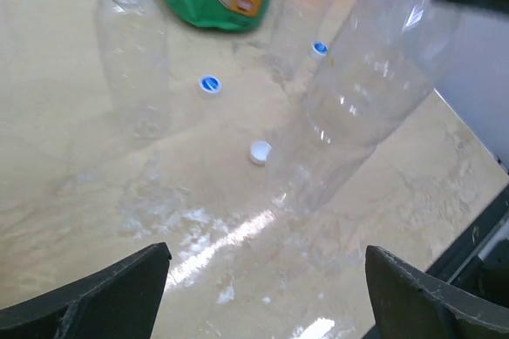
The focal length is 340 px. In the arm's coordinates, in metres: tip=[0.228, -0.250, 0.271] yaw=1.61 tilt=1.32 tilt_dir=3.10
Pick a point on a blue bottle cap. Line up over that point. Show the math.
Blue bottle cap: pixel (210, 84)
Going straight down, the gripper lands at: (205, 321)
Error right in the picture ≈ -0.026 m
Error up in the picture ≈ 0.313 m
Picture right, in the arm's axes = (cos(yaw), sin(yaw)) = (cos(1.61), sin(1.61)) = (-0.039, 0.999)
Picture up, in the arm's axes = (-sin(yaw), cos(yaw)) = (-0.999, -0.039)
Move = error right × picture right + error up × picture up = -0.026 × (-0.039, 0.999) + 0.313 × (-0.999, -0.039) = (-0.312, -0.038) m
New position = tip + move = (0.228, -0.250) + (-0.312, -0.038) = (-0.084, -0.288) m
Length of the move = √((-0.312)² + (-0.038)²) = 0.314 m
Lined up before moving (within 0.02 m)? 0.314 ≥ 0.02, so no
